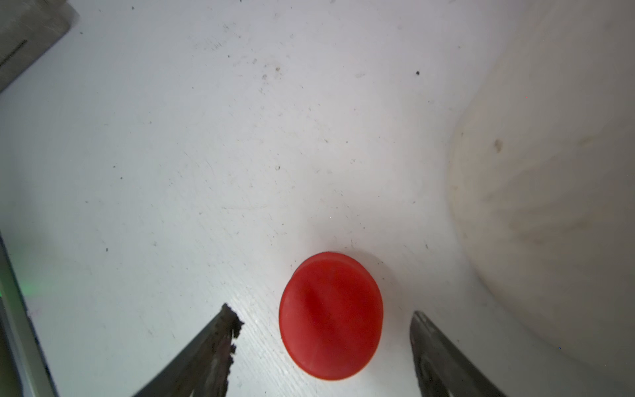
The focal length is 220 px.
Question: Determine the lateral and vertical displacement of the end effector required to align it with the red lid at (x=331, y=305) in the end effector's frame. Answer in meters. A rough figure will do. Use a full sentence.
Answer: In the tool frame, pointing the fingers straight at the red lid at (x=331, y=305) calls for a shift of 0.01 m right and 0.03 m down.

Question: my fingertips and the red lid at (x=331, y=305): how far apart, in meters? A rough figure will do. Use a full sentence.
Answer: Right now, the red lid at (x=331, y=305) is 0.04 m from the gripper tips.

